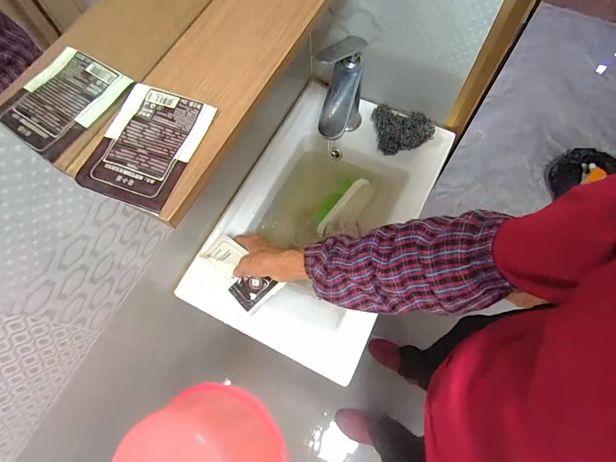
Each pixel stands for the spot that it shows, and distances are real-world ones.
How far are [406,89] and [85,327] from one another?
0.621 m

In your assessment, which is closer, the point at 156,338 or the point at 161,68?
the point at 161,68

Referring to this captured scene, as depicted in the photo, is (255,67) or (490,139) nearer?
(255,67)

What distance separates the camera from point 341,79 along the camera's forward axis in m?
0.571

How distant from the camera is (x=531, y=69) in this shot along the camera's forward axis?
5.415ft

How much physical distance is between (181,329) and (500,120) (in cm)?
144.4

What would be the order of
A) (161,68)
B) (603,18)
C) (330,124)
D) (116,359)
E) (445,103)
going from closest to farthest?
1. (161,68)
2. (330,124)
3. (445,103)
4. (116,359)
5. (603,18)

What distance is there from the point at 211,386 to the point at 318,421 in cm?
80.5

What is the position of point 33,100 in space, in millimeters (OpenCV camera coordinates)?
(-241, -114, 323)

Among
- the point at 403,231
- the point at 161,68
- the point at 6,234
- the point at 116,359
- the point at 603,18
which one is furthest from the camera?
the point at 603,18

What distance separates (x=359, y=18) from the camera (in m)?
0.583

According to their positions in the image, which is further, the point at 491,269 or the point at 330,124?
the point at 330,124

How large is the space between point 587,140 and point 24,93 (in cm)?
193.3

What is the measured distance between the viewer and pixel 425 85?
2.115 feet

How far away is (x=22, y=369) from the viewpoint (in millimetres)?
371

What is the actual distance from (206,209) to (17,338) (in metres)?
0.305

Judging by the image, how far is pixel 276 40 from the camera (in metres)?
0.346

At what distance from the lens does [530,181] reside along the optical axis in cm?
148.5

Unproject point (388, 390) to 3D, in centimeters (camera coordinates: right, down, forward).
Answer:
(25.8, 51.3, 118.2)

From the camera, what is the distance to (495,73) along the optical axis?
0.566 meters

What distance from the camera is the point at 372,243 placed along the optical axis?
42.3 cm

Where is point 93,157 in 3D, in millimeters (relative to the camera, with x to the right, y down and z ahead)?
(-178, -61, 306)

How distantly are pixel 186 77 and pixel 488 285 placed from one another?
33.3cm
